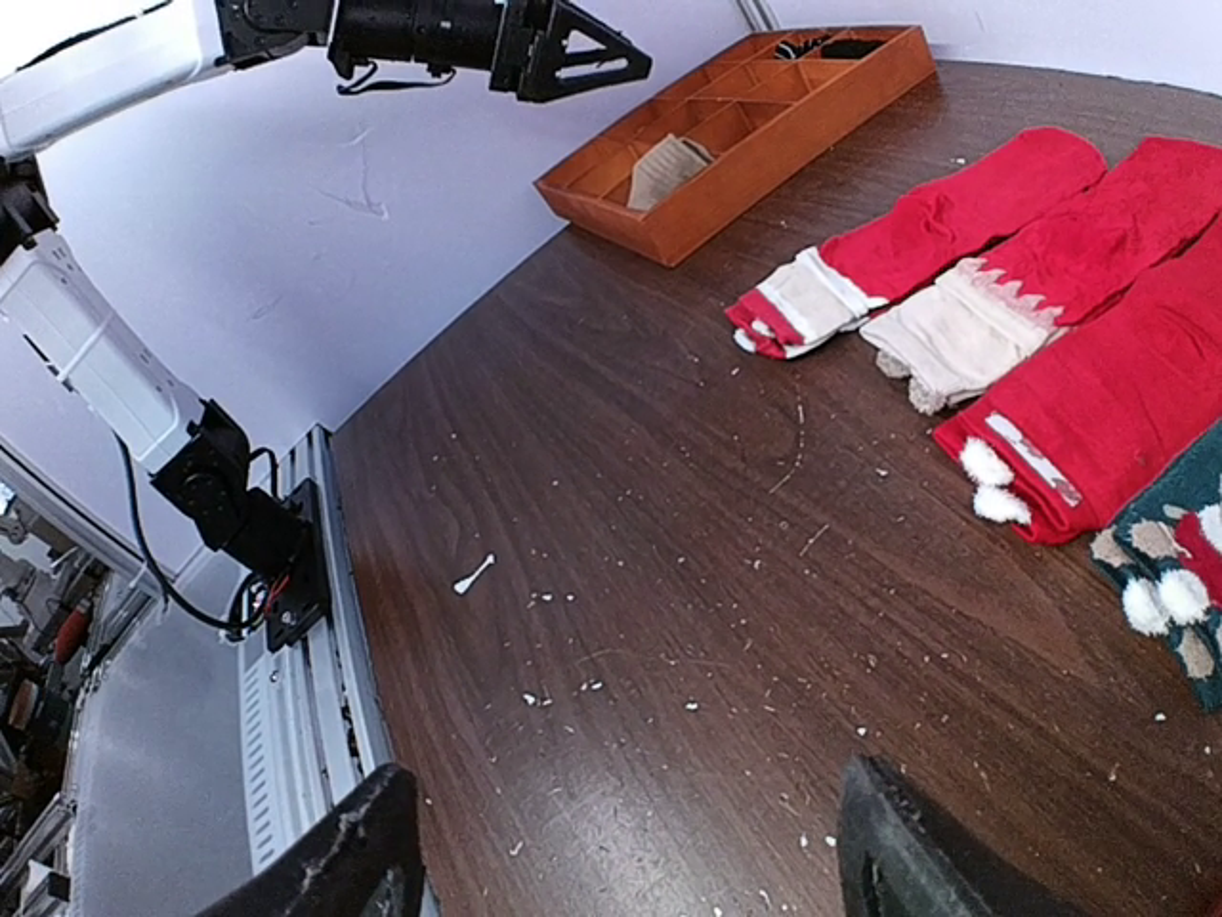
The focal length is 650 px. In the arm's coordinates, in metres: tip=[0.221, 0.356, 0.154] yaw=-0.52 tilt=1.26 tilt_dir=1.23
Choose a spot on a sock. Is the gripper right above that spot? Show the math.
Sock: at (1003, 304)
Spot straight below the gripper: (842, 880)
Gap right in the picture ≈ 0.145 m
Gap up in the picture ≈ 0.221 m
Picture right, in the arm's axes = (cos(yaw), sin(yaw)) = (cos(-0.52), sin(-0.52)) = (0.868, -0.497)
Picture up, in the arm's axes = (-sin(yaw), cos(yaw)) = (0.497, 0.868)
Move = gap right × picture right + gap up × picture up = 0.145 × (0.868, -0.497) + 0.221 × (0.497, 0.868) = (0.236, 0.120) m
New position = tip + move = (0.221, 0.356) + (0.236, 0.120) = (0.457, 0.476) m
Distance to move = √(0.236² + 0.120²) = 0.265 m
Lined up (within 0.02 m)? 0.265 ≥ 0.02, so no
